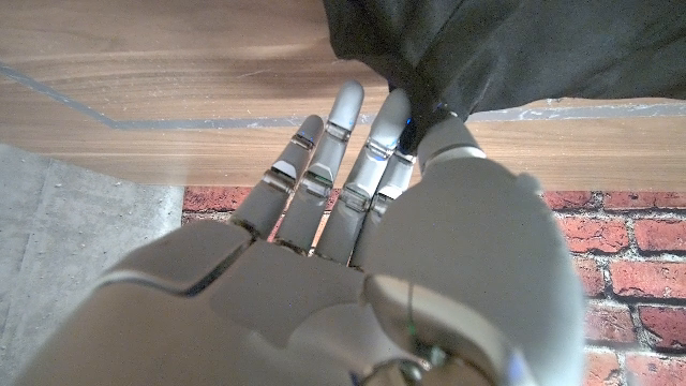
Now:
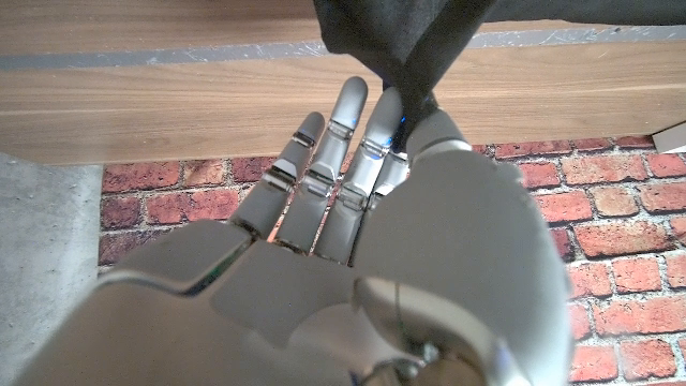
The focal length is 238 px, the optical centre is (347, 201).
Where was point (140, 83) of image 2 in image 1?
[237, 139]
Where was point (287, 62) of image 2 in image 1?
hidden
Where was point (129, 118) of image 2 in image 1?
[218, 160]
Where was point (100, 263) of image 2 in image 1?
hidden
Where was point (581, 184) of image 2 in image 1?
out of view
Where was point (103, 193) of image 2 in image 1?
[184, 210]
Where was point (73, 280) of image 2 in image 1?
hidden
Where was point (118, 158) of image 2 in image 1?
[200, 183]
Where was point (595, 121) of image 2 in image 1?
out of view
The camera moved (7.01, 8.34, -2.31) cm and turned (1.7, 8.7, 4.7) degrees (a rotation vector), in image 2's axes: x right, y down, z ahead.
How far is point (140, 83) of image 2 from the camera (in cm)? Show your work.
Same point in image 1: (237, 139)
Lens distortion: small, but non-square pixels can throw off triangulation
Depth ≈ 28.6 cm
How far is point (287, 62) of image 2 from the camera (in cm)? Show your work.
Same point in image 1: hidden, so can't triangulate
Depth ≈ 27.3 cm
